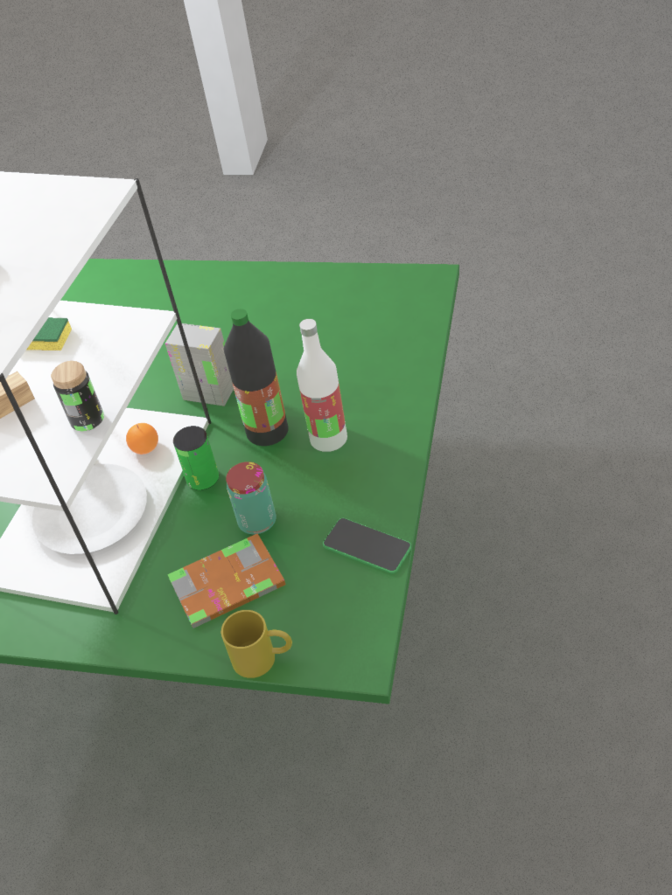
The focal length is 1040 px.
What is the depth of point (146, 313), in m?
1.958
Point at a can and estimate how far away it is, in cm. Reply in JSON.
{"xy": [196, 457], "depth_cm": 197.2}
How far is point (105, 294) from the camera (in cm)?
251.3
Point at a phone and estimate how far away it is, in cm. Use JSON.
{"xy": [367, 545], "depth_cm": 189.1}
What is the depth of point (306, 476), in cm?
203.5
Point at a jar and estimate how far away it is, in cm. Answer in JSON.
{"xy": [250, 497], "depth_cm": 186.8}
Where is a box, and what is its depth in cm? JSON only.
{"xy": [204, 363], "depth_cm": 211.6}
